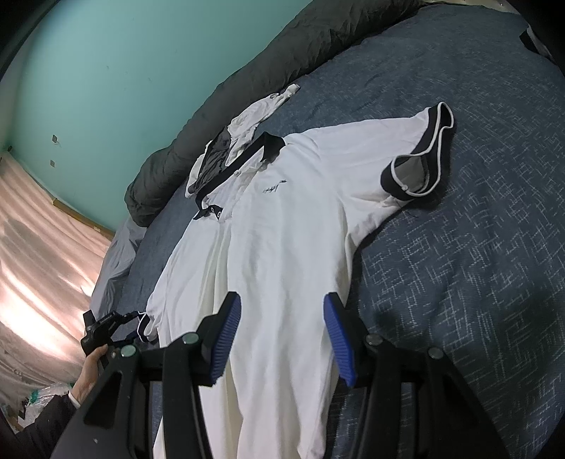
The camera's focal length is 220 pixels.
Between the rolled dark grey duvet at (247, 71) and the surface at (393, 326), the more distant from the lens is the rolled dark grey duvet at (247, 71).
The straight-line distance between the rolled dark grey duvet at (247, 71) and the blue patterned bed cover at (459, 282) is 96 centimetres.
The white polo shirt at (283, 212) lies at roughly 27 centimetres from the camera.
